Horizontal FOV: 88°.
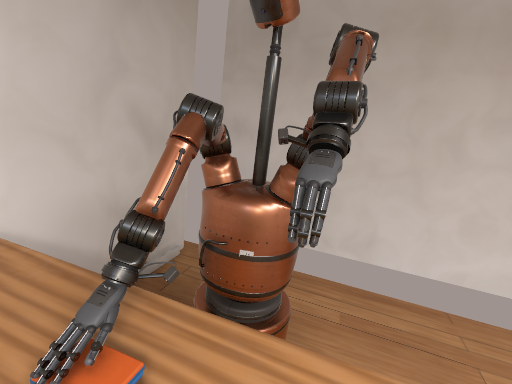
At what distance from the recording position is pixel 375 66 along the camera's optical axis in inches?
92.27

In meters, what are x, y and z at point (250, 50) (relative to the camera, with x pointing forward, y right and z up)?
(2.676, -0.055, 1.426)

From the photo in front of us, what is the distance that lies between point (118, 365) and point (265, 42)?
2822mm

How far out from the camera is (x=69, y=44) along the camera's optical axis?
1223 millimetres

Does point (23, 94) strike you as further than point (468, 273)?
No

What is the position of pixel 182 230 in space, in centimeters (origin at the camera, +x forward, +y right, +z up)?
(243.8, -67.5, -35.4)

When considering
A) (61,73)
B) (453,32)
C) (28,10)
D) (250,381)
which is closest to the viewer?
(250,381)

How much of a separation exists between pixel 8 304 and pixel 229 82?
265.6 centimetres

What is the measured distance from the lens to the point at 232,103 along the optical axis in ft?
9.30

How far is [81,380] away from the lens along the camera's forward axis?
390 millimetres

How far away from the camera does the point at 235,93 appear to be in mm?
2805

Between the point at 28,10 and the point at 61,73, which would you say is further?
the point at 61,73

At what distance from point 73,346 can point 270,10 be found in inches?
37.27

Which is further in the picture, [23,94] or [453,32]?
[453,32]

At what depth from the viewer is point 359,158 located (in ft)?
8.26

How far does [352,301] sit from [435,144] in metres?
1.52

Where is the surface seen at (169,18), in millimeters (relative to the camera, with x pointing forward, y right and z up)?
(1792, -584, 1171)

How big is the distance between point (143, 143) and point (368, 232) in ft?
7.09

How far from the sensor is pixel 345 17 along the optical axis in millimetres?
2354

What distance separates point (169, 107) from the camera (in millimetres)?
1957

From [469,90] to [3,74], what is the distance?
2.96m

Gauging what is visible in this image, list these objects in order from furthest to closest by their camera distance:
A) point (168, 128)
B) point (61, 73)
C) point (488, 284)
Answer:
point (488, 284)
point (168, 128)
point (61, 73)

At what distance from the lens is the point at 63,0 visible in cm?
116.6
